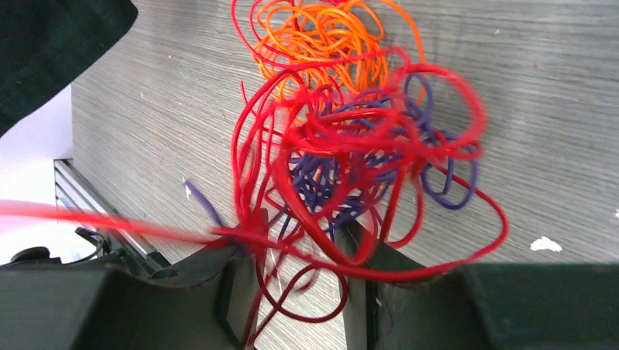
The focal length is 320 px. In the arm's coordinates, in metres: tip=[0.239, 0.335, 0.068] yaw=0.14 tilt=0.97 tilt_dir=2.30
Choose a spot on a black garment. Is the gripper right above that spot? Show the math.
Black garment: at (58, 33)
Going straight down, the gripper lands at: (358, 200)
Gap right in the image ≈ -0.140 m
Gap up in the image ≈ 0.098 m
Image right, in the arm's axes = (cos(yaw), sin(yaw)) = (cos(0.14), sin(0.14)) = (0.990, 0.140)
Image up, in the arm's axes = (-sin(yaw), cos(yaw)) = (-0.140, 0.990)
Move = gap right × image right + gap up × image up = -0.140 × (0.990, 0.140) + 0.098 × (-0.140, 0.990) = (-0.152, 0.077) m
Goal = tip + move = (0.239, 0.335) + (-0.152, 0.077) = (0.087, 0.412) m
Distance to move = √((-0.152)² + 0.077²) = 0.170 m
Lined up (within 0.02 m)? 0.170 ≥ 0.02, so no
